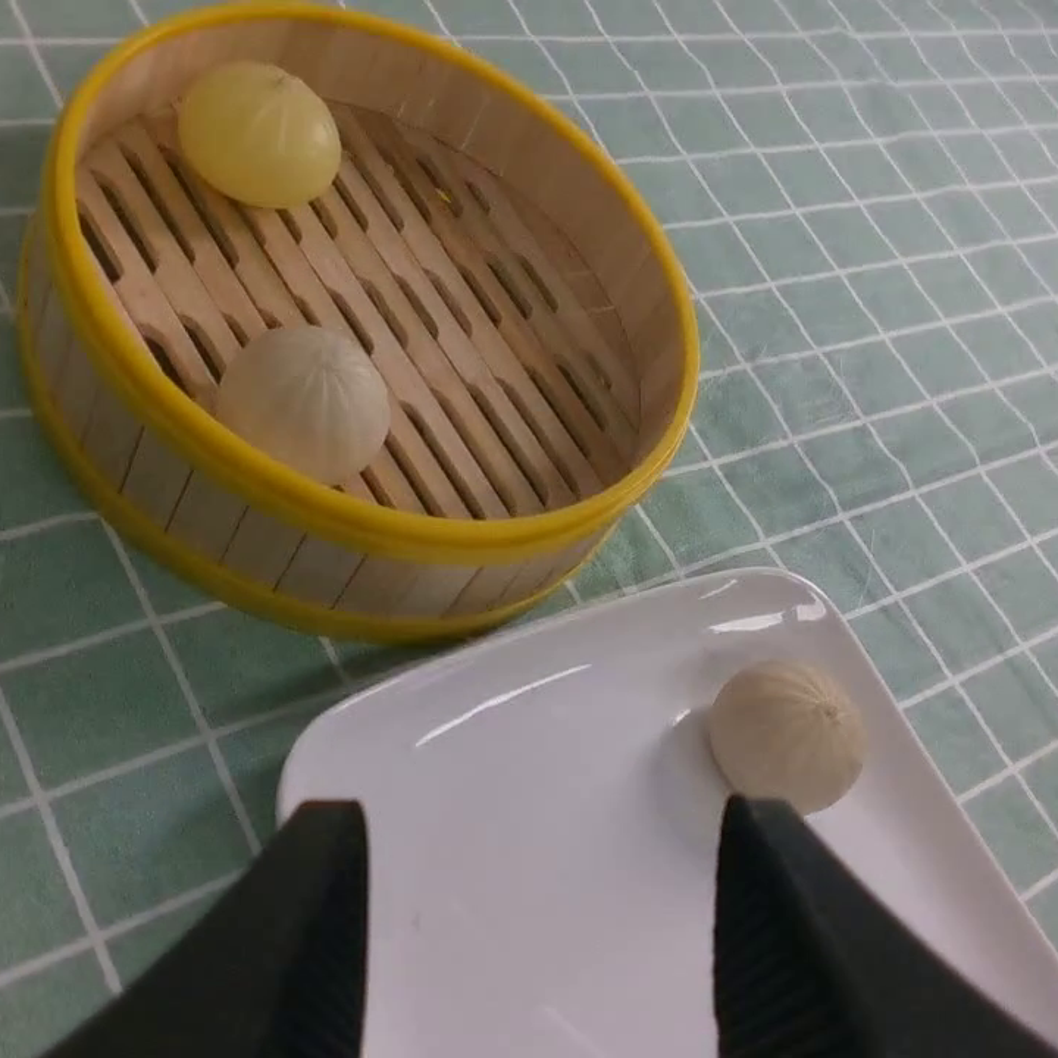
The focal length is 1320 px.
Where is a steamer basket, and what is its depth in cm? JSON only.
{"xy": [476, 252], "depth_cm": 49.0}
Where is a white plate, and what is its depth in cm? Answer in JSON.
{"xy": [522, 761], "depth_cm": 40.4}
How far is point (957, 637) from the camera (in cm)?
52.3
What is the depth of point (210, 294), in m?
0.426
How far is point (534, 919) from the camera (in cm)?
37.9
